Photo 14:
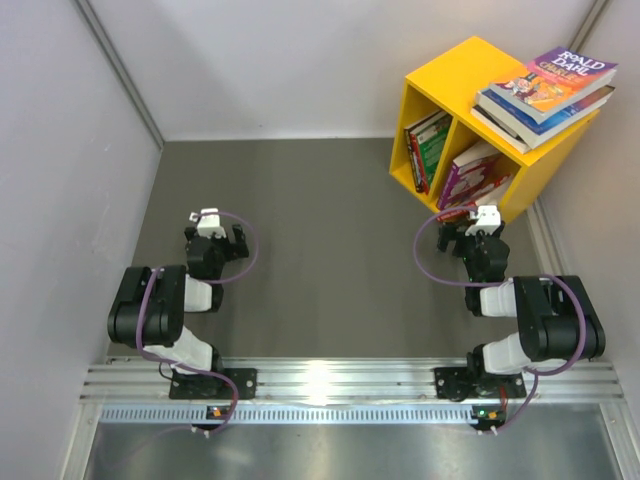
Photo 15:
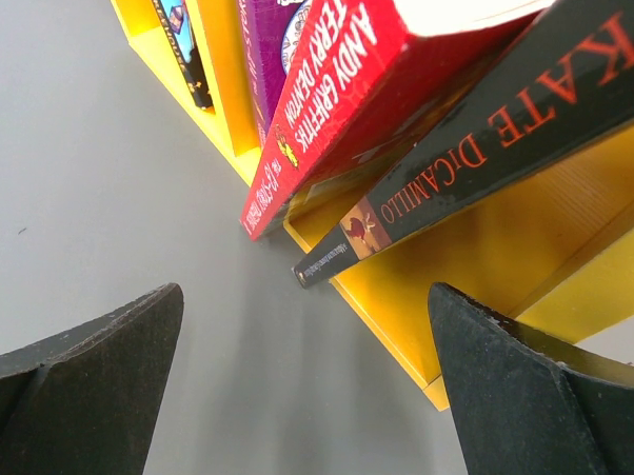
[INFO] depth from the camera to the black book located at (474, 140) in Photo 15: 7.3cm.
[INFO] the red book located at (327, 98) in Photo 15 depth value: 8.0cm.
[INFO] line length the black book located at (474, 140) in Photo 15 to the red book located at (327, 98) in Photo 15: 2.8cm.
